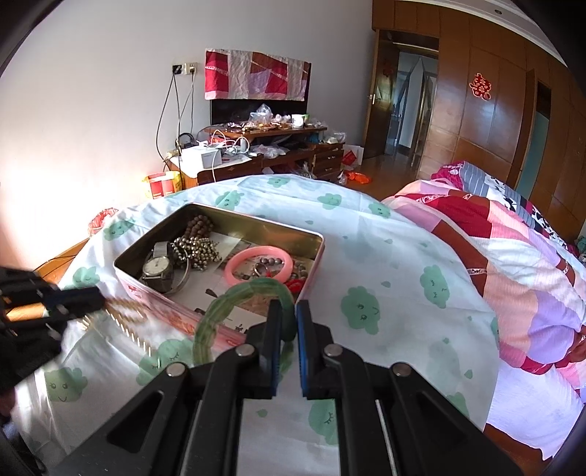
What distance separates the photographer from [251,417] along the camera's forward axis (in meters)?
0.138

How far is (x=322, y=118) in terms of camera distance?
6.787 ft

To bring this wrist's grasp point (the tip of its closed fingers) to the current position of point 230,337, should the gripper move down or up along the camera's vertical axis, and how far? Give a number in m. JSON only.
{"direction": "down", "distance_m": 0.030}

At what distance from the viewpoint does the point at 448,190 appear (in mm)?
678

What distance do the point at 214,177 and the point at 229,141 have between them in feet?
1.082

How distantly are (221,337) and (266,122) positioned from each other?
4.855 ft

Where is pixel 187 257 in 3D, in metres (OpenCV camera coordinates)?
(-0.114, 0.010, 0.243)

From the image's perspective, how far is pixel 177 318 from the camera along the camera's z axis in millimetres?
178

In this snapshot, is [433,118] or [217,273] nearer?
[217,273]

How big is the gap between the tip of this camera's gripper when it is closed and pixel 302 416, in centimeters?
9.6

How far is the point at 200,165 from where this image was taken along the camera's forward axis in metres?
1.045

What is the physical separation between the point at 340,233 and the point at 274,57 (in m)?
1.641

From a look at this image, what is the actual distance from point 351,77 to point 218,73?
71.10 inches

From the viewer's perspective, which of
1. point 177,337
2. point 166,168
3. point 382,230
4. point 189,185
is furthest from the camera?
point 166,168

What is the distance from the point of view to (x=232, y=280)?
239 mm

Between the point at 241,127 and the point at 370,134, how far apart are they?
7.624ft

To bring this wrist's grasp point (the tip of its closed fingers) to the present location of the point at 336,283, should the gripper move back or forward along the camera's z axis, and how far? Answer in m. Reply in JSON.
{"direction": "forward", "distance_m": 0.130}

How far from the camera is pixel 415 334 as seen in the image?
0.198m

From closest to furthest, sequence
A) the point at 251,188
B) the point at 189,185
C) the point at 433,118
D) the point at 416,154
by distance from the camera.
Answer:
the point at 251,188 < the point at 189,185 < the point at 433,118 < the point at 416,154

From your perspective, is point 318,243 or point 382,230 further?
point 382,230

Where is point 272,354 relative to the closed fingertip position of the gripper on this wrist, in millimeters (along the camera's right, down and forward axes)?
(-6, 2, -53)

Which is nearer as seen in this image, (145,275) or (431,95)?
(145,275)

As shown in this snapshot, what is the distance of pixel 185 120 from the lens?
122.0 cm

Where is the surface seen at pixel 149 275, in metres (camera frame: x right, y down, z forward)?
(-0.139, 0.026, 0.197)

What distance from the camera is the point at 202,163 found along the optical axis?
1033 millimetres

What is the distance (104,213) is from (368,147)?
10.766ft

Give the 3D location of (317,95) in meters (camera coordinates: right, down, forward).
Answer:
(0.316, -1.547, 1.846)
